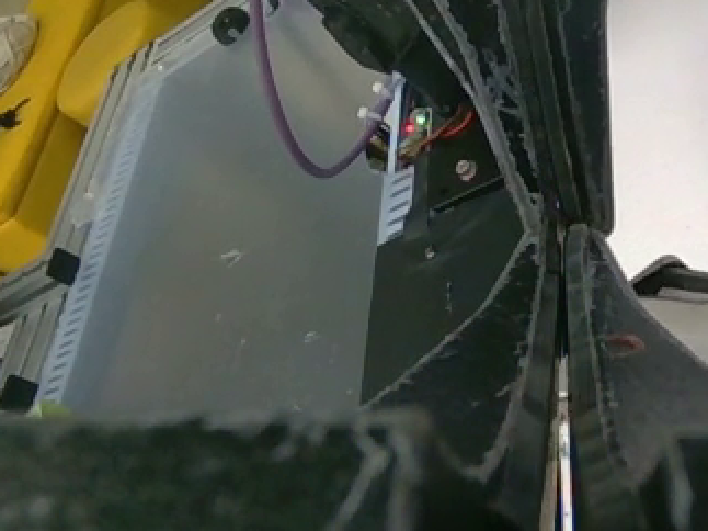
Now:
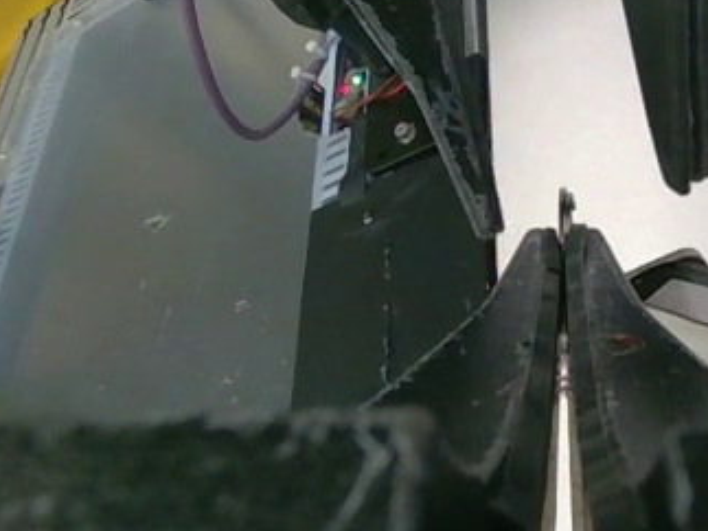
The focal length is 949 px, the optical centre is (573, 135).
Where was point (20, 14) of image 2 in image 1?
[108, 60]
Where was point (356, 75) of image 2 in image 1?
[419, 115]
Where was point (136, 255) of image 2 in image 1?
[213, 289]
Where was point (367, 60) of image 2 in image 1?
[430, 99]
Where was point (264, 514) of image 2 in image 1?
on the gripper
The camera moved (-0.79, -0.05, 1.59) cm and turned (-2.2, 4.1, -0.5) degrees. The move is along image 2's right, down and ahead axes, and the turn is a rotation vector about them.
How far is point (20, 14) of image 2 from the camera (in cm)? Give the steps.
In image 1: (108, 60)
Lens distortion: small
Corrected for the turn = (108, 60) rotated by (2.2, -4.1, 0.5) degrees = (19, 15)
Disparity in x = 19 − 20 = -1 px, too small to triangulate
Depth ≈ 231.4 cm
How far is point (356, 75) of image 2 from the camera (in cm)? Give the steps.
In image 1: (419, 115)
Lens distortion: small
Corrected for the turn = (419, 115) rotated by (2.2, -4.1, 0.5) degrees = (348, 76)
Disparity in x = 348 − 356 = -8 px, too small to triangulate
Depth ≈ 63.4 cm
